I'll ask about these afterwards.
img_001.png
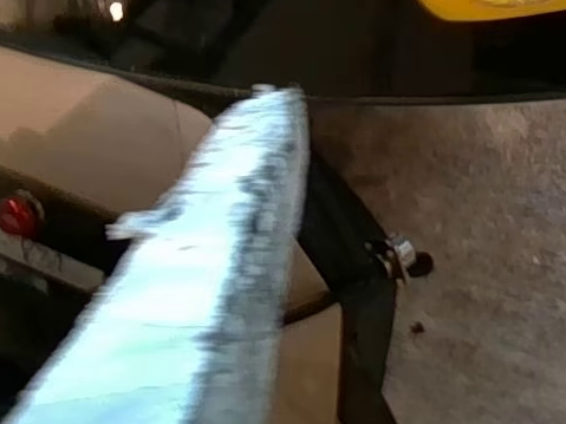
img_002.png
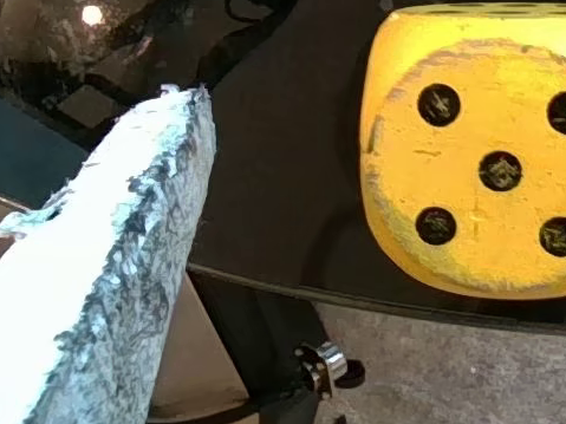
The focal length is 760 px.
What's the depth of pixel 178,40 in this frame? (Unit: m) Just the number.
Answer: 0.205
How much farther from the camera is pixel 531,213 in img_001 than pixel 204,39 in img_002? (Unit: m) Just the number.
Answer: 0.473
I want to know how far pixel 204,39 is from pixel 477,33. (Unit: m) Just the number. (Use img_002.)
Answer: 0.091
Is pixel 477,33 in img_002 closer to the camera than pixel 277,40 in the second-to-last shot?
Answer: yes
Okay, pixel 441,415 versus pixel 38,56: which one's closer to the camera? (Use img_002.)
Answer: pixel 38,56
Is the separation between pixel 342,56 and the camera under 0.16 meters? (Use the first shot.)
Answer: no
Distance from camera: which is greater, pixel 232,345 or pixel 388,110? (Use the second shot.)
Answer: pixel 232,345
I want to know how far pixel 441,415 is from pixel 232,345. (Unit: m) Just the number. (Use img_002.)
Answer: 0.269
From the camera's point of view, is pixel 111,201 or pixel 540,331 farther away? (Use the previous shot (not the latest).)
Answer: pixel 540,331
